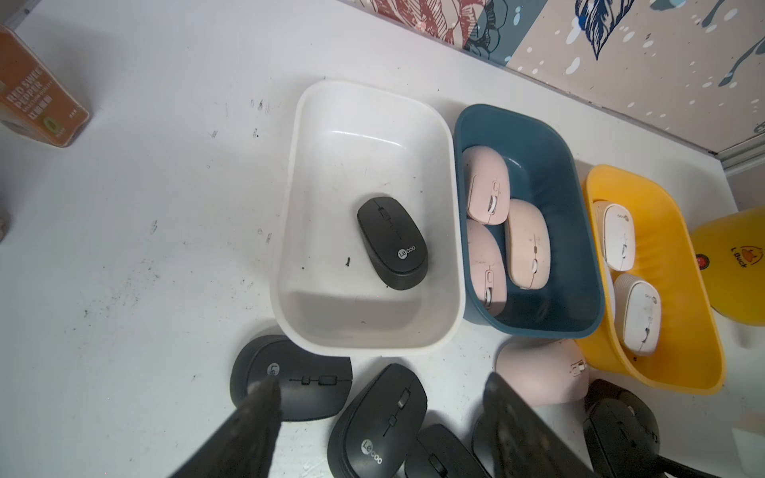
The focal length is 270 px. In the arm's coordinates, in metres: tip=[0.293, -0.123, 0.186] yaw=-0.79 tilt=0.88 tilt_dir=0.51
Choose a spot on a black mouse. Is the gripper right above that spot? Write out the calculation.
Black mouse: pixel (314, 377)
Going straight down, the gripper lands at: (327, 361)
Gap right in the image ≈ -0.010 m
Gap up in the image ≈ -0.011 m
Image right, in the arm's axes = (cos(yaw), sin(yaw)) = (cos(-0.79), sin(-0.79)) = (0.704, -0.710)
Image up, in the arm's axes = (-sin(yaw), cos(yaw)) = (0.710, 0.704)
Move = gap right * image right + gap up * image up = -0.010 * (0.704, -0.710) + (-0.011) * (0.710, 0.704) = (-0.015, -0.001) m
New position = tip + move = (0.293, -0.123) + (-0.015, -0.001) = (0.278, -0.124) m
Distance to move = sqrt((-0.015)^2 + (-0.001)^2) = 0.015 m
Lined up (within 0.02 m)? 0.015 < 0.02, so yes
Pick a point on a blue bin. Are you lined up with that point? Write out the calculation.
Blue bin: pixel (559, 311)
Going straight down, the gripper lands at: (327, 361)
Gap right in the image ≈ 0.259 m
Gap up in the image ≈ 0.044 m
Image right, in the arm's axes = (cos(yaw), sin(yaw)) = (cos(-0.79), sin(-0.79)) = (0.704, -0.710)
Image up, in the arm's axes = (-sin(yaw), cos(yaw)) = (0.710, 0.704)
Move = gap right * image right + gap up * image up = 0.259 * (0.704, -0.710) + 0.044 * (0.710, 0.704) = (0.214, -0.153) m
New position = tip + move = (0.293, -0.123) + (0.214, -0.153) = (0.507, -0.276) m
Distance to move = sqrt(0.214^2 + (-0.153)^2) = 0.263 m
Lined up (within 0.02 m)? 0.263 >= 0.02, so no
